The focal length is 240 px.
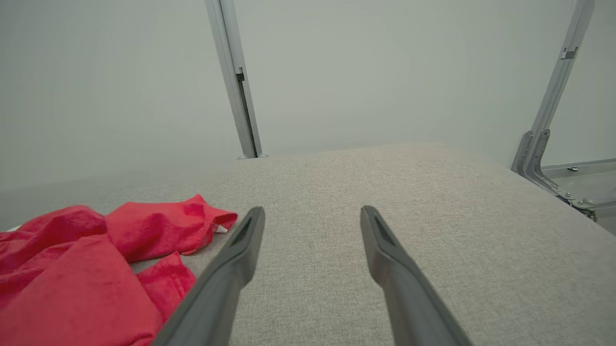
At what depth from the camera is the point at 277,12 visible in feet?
1.994

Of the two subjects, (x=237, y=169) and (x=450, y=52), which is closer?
(x=237, y=169)

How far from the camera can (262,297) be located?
0.196 metres

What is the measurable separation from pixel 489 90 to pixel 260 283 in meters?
0.918

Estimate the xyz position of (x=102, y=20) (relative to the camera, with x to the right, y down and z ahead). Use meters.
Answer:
(-0.536, -0.451, 0.585)

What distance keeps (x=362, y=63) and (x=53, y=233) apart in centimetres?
74.2

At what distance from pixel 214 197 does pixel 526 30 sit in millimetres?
964

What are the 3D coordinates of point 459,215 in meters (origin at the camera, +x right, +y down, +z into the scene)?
(0.172, 0.025, 0.268)

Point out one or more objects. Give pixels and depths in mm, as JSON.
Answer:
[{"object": "garment", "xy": [86, 268], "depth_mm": 174}]

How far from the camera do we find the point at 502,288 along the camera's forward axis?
19.1 centimetres

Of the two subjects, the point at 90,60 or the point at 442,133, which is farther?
the point at 442,133

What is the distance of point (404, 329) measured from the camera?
62 mm

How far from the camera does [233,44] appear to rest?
0.641 meters

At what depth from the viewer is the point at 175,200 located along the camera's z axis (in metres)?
0.332

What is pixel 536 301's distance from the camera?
0.588 feet

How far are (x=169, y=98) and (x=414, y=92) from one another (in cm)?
74.6

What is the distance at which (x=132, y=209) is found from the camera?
9.48 inches

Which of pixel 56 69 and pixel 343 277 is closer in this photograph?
pixel 343 277
